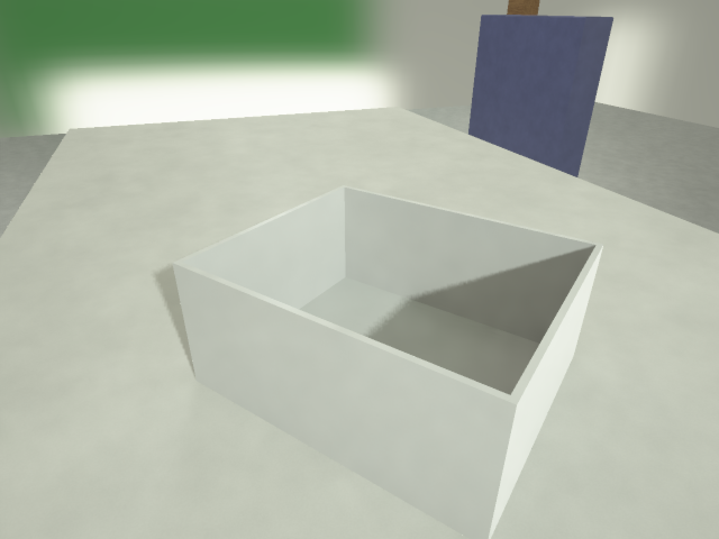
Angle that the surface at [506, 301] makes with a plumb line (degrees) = 0
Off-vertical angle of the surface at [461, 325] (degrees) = 90
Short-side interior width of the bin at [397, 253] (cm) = 13.8
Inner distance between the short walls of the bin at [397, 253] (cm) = 16.6
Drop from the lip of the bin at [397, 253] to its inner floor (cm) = 7.3
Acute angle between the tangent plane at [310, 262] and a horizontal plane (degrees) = 90
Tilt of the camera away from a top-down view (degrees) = 62
